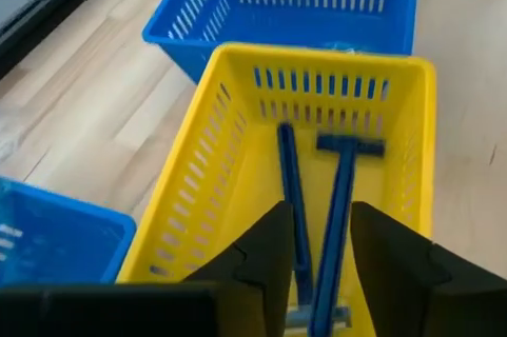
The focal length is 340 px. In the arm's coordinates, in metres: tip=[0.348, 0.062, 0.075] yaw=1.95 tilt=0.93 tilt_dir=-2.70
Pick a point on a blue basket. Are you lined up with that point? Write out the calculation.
Blue basket: at (343, 8)
Going straight down, the gripper lands at: (326, 275)
Gap right in the picture: about 0.024 m
Gap up in the picture: about 0.199 m
Picture right, in the arm's axes = (cos(yaw), sin(yaw)) = (cos(1.95), sin(1.95)) = (-0.370, 0.929)
Picture up, in the arm's axes = (-sin(yaw), cos(yaw)) = (-0.929, -0.370)
Move = gap right * picture right + gap up * picture up = 0.024 * (-0.370, 0.929) + 0.199 * (-0.929, -0.370) = (-0.194, -0.051) m
Goal = tip + move = (0.348, 0.062) + (-0.194, -0.051) = (0.154, 0.011) m
Length of the move = sqrt((-0.194)^2 + (-0.051)^2) = 0.201 m
Lined up (within 0.02 m)? 0.201 >= 0.02, so no
